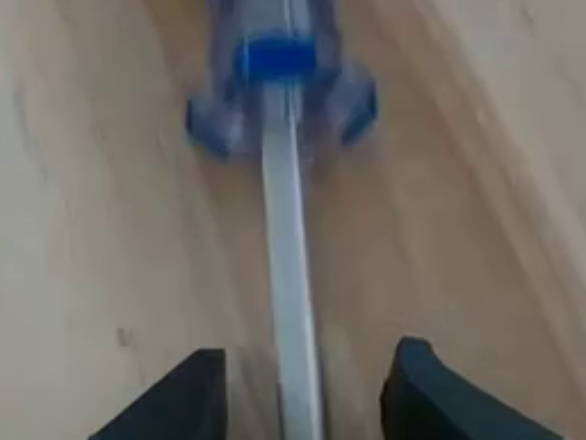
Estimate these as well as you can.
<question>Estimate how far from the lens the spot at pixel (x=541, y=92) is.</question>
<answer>It's roughly 0.134 m from the lens.</answer>
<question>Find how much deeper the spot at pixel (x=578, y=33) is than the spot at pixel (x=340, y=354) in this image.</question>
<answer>Estimated 0.021 m.</answer>
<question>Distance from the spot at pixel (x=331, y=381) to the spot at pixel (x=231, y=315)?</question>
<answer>0.019 m or so.</answer>
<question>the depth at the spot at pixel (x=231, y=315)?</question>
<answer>Looks like 0.121 m.</answer>
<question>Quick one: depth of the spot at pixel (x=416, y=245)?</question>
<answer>Somewhere near 0.124 m.</answer>
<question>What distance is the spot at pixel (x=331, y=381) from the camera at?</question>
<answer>It's roughly 0.116 m from the lens.</answer>
